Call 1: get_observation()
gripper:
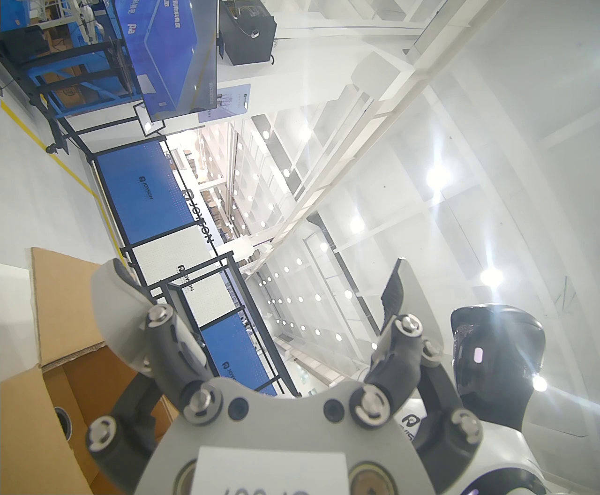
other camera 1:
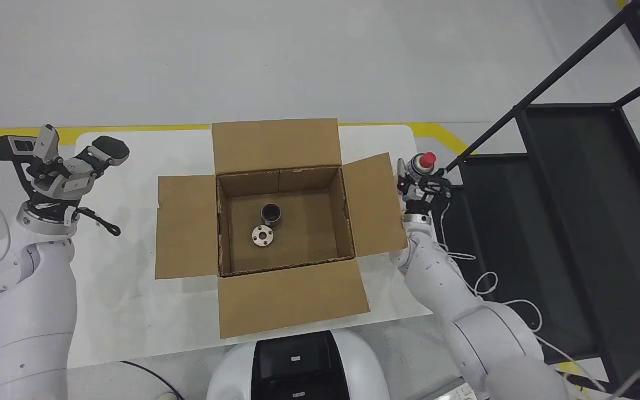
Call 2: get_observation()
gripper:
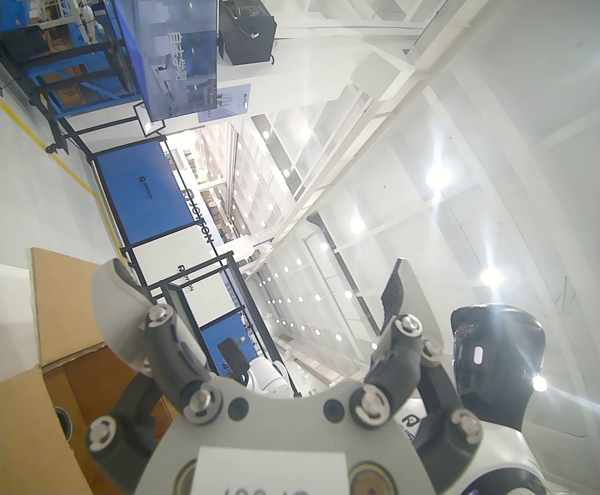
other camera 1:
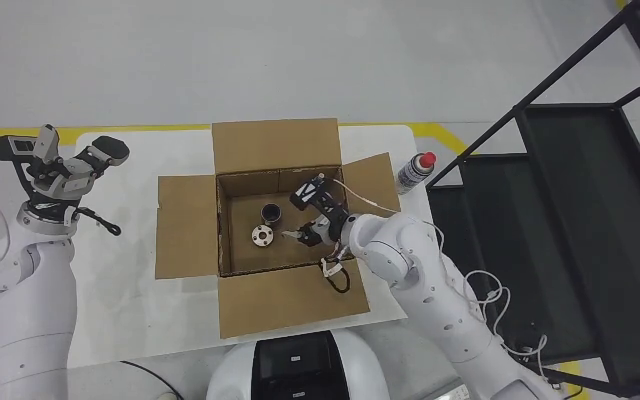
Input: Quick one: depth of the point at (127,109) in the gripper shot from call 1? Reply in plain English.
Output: Somewhere near 2.71 m.
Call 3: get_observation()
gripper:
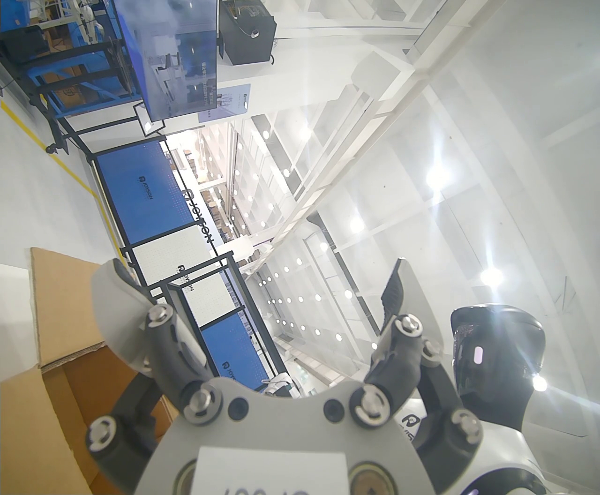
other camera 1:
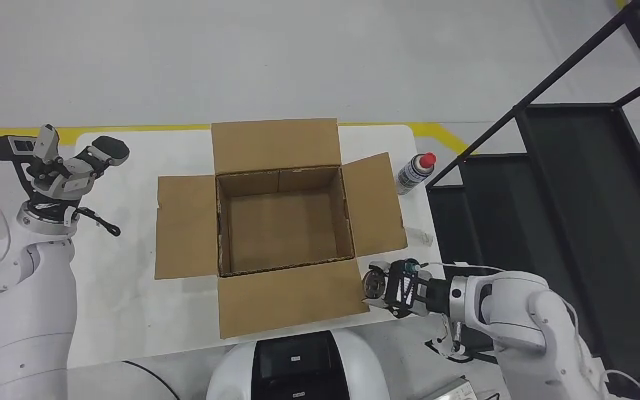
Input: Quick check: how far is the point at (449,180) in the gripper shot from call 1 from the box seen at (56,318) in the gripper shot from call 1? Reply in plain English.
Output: roughly 5.48 m
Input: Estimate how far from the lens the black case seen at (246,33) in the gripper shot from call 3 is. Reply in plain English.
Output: 2.64 m.
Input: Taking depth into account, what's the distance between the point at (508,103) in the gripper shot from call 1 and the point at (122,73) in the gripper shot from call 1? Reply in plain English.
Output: About 5.36 m apart.
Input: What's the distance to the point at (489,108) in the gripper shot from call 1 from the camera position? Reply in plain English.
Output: Roughly 3.55 m.
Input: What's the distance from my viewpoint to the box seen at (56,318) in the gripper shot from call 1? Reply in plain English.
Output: Its depth is about 0.23 m.
